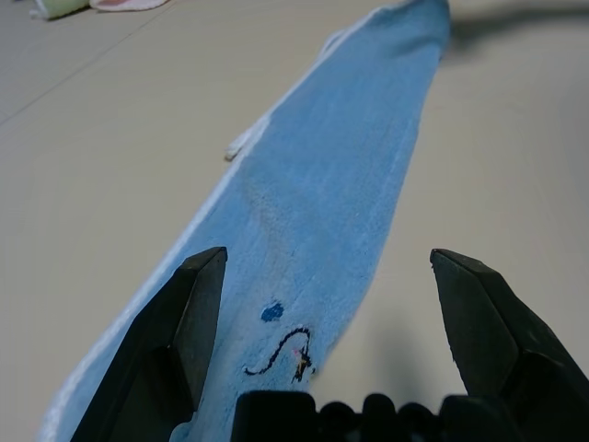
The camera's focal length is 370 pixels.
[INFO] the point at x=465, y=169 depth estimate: 23.1 cm.
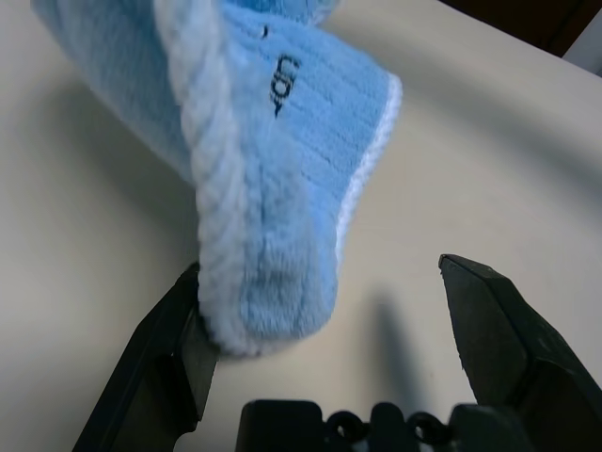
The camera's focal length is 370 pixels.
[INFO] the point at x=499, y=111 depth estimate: 33.1 cm.
